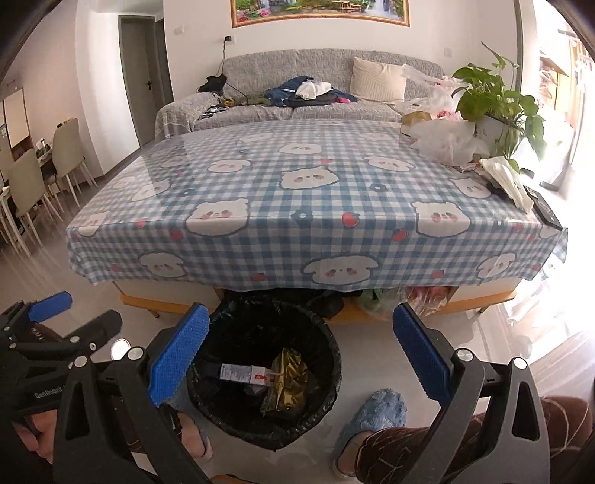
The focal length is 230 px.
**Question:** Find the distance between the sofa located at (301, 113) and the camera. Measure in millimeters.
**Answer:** Close to 1155 millimeters.

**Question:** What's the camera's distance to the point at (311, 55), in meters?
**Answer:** The point at (311, 55) sits about 1.391 meters away.

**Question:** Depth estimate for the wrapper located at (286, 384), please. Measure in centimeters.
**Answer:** Maybe 42.7 centimeters.

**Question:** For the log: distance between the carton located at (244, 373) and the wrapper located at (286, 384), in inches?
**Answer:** Best guess: 3.7 inches.

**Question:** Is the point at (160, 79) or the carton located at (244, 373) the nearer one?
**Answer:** That's the carton located at (244, 373).

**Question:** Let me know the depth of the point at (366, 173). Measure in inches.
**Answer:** About 15.7 inches from the camera.

